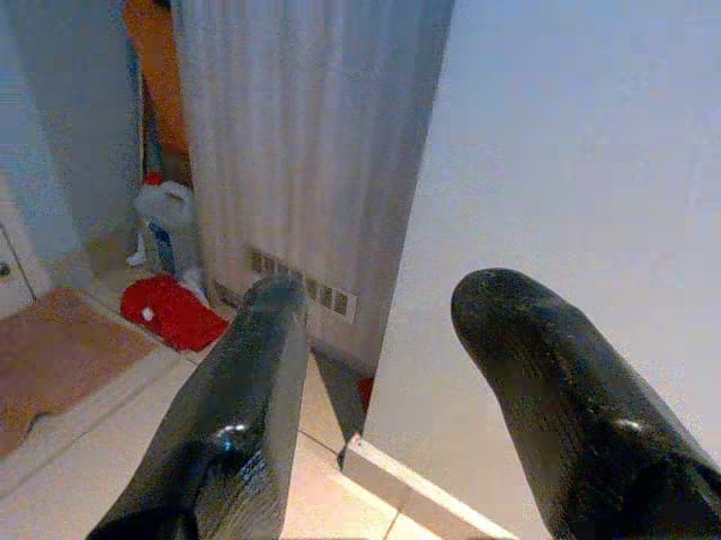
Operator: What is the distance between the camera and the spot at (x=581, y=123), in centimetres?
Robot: around 36.8 centimetres
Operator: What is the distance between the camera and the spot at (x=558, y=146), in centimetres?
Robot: around 38.6 centimetres
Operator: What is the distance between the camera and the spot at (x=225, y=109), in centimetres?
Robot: around 78.2 centimetres
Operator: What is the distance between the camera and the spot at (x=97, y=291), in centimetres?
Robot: around 107.0 centimetres
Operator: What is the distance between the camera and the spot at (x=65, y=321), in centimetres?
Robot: around 99.0 centimetres
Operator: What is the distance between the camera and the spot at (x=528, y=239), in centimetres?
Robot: around 43.7 centimetres
